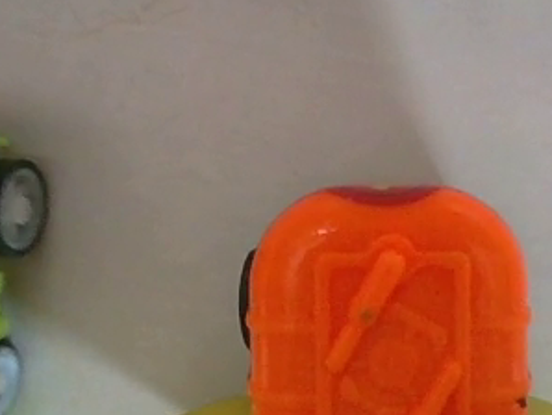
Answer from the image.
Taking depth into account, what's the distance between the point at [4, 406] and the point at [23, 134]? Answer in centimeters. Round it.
Somewhere around 4 centimeters.
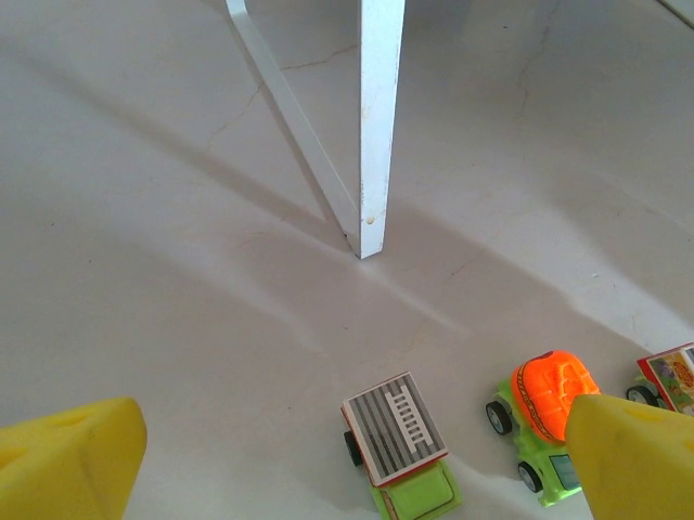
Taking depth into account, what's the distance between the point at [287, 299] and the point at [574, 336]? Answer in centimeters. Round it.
Somewhere around 13 centimeters.
